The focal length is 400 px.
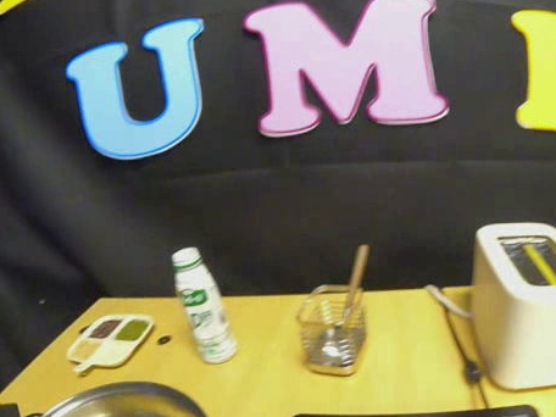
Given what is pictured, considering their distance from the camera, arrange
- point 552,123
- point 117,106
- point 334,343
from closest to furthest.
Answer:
point 334,343, point 552,123, point 117,106

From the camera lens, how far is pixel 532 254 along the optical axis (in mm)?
457

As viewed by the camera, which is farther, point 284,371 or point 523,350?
point 284,371

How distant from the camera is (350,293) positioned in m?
0.55

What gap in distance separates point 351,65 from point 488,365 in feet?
2.15

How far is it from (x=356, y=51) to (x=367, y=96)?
11.0 centimetres

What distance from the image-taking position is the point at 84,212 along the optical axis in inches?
35.77

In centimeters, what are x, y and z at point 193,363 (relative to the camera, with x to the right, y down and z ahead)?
(-14.8, 28.2, 58.9)

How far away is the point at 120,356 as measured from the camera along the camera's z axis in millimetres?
603

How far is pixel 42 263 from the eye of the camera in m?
0.92

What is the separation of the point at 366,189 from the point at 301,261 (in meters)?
0.24

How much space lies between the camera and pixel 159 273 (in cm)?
96.3

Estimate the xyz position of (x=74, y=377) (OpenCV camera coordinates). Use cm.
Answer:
(-39.0, 32.6, 59.0)

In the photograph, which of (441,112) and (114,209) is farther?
(114,209)

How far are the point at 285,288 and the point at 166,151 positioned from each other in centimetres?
46.1

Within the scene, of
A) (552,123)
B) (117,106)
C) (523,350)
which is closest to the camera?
(523,350)

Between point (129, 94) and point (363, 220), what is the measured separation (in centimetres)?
62.6

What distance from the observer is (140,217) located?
36.29 inches

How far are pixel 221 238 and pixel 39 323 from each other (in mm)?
636

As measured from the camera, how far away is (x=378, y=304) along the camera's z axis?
675mm

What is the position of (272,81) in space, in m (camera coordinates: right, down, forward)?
(-0.019, -0.298, 0.769)

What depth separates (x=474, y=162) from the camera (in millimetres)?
734

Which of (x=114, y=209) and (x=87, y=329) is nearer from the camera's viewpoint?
(x=87, y=329)
